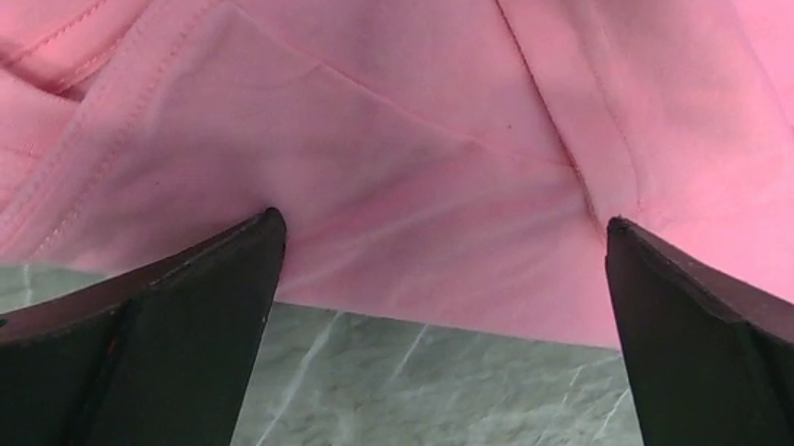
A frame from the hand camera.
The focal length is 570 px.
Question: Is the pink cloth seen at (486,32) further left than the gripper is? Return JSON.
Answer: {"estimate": false}

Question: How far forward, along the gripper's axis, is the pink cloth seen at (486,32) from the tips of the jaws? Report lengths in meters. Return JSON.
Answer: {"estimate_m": 0.042}

